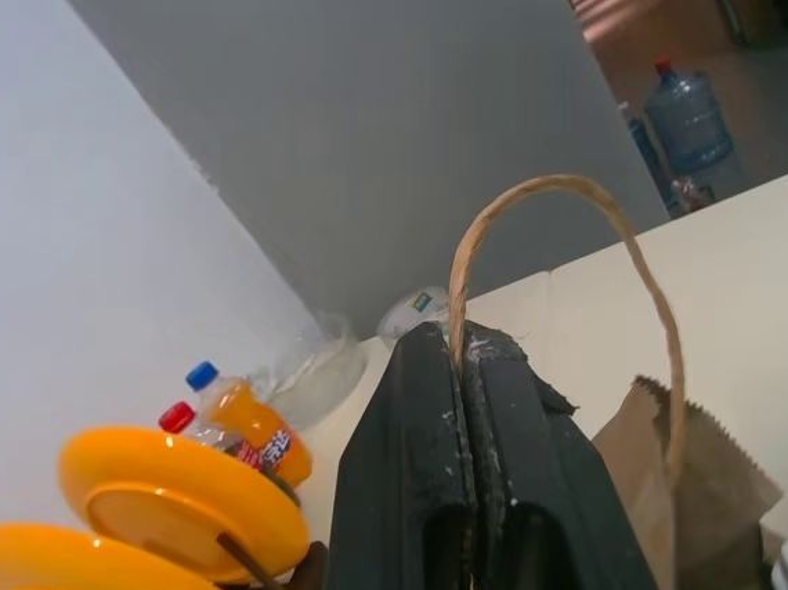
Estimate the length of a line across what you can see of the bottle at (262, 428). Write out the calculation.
True span ~ 15.9 cm
Opposite edges: (191, 373), (312, 467)
Apparent span = sqrt((312 - 191)**2 + (467 - 373)**2) = 153 px
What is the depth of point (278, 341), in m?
0.80
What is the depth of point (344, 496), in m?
0.06
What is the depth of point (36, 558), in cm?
28.3
